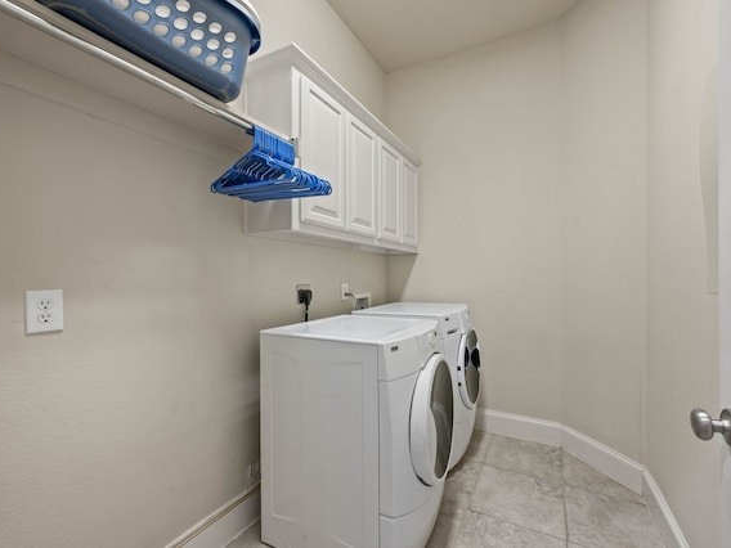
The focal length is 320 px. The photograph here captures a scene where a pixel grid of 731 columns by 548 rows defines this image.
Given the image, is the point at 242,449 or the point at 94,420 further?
the point at 242,449

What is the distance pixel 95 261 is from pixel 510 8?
279cm

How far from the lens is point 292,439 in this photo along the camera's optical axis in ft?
4.57

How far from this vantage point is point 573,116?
85.4 inches

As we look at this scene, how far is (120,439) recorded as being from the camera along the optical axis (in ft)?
3.81

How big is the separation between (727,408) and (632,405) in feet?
5.26

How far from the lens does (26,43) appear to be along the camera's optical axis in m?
0.89

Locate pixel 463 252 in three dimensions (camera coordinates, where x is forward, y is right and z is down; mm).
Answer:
(2627, 817, -174)

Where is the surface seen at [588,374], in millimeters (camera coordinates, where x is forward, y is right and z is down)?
(2053, 1470, 663)

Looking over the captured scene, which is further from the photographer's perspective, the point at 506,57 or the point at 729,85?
the point at 506,57

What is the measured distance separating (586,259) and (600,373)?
0.73 meters

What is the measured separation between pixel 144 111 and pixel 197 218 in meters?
0.42

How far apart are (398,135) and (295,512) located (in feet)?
9.16

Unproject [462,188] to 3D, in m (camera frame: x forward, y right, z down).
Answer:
(2.64, 0.81, -0.70)

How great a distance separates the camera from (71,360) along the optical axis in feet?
3.45

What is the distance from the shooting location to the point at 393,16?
229 cm

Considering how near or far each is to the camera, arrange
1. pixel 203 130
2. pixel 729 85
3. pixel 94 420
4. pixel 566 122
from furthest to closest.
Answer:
pixel 566 122 > pixel 203 130 > pixel 94 420 > pixel 729 85

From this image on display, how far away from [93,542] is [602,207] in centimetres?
282

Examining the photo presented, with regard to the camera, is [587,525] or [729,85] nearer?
[729,85]

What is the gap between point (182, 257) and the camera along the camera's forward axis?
4.49 feet

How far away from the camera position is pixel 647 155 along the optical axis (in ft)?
5.64

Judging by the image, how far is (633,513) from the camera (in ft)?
5.14

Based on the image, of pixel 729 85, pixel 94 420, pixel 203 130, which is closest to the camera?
pixel 729 85
